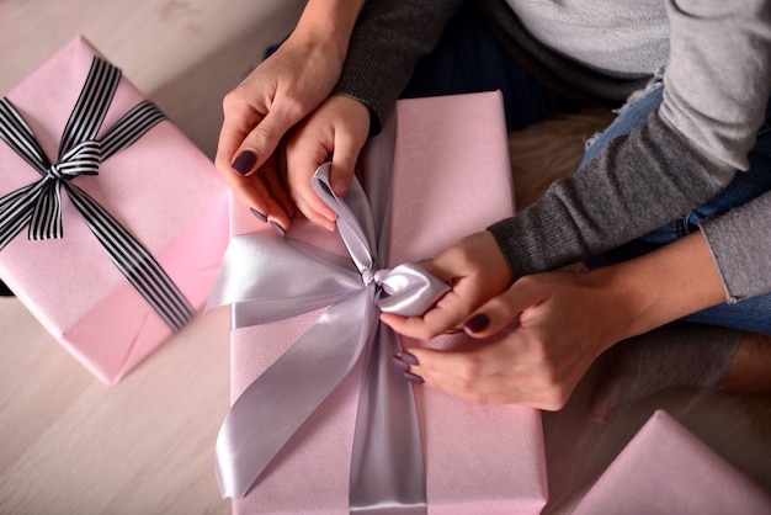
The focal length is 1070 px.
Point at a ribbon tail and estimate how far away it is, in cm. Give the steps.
Position in the image: (292, 391)
Endpoints: (218, 479), (373, 285)
Size in the image = sqrt((373 - 218)^2 + (479 - 285)^2) = 248 px
True size ≈ 22.0 cm
Depth = focal length * true size / size in the image = 1070 * 22.0 / 248 = 94.9 cm
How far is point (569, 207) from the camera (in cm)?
95.9
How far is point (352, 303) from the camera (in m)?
0.97
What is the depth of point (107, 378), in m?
1.14
